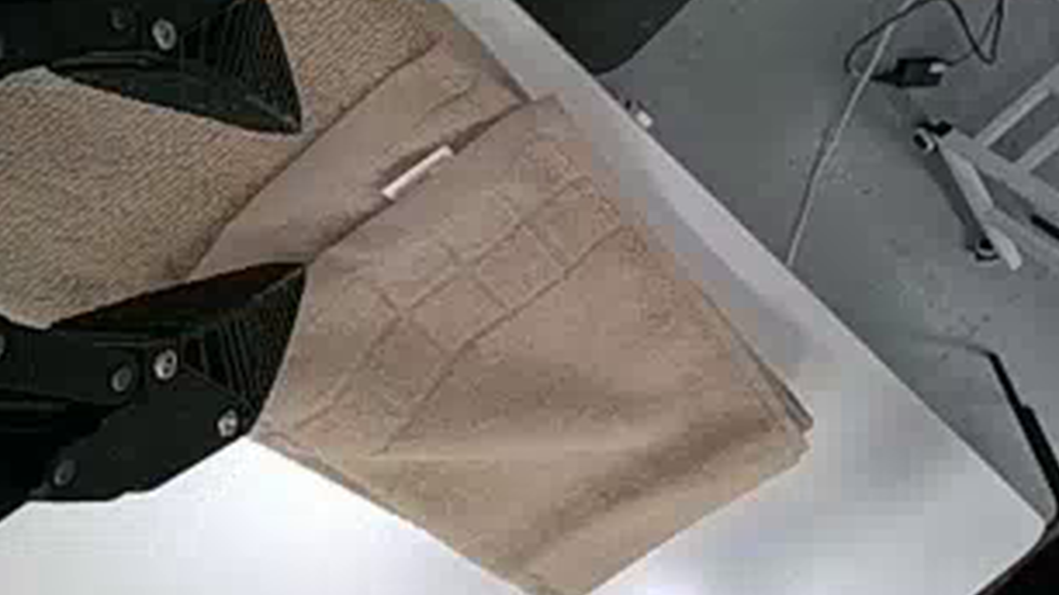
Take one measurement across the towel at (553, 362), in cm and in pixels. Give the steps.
Real size ~ 17.4 cm
Edges: (377, 503), (677, 263)
Size in the image = sqrt((677 - 377)**2 + (503 - 263)**2) = 384 px
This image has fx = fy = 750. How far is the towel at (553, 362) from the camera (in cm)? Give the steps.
Distance from the camera = focal length * real size / size in the image = 750 * 17.4 / 384 = 34.0 cm
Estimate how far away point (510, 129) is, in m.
0.274
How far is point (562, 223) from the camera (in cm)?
30.3
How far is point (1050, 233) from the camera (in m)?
1.720
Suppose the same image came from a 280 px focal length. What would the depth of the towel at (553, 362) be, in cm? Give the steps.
Distance from the camera = focal length * real size / size in the image = 280 * 17.4 / 384 = 12.7 cm
